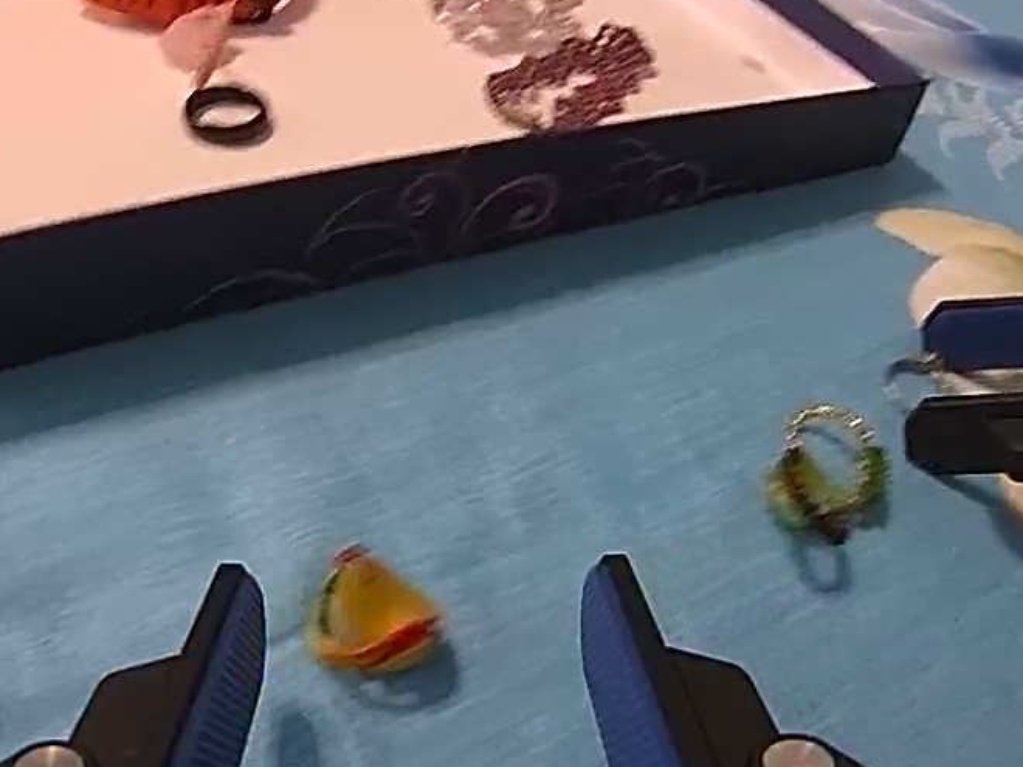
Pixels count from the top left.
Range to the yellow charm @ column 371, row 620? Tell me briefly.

The yellow charm @ column 371, row 620 lies at roughly 13.9 cm from the camera.

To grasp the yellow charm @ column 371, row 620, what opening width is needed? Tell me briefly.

The yellow charm @ column 371, row 620 is roughly 1.9 cm across.

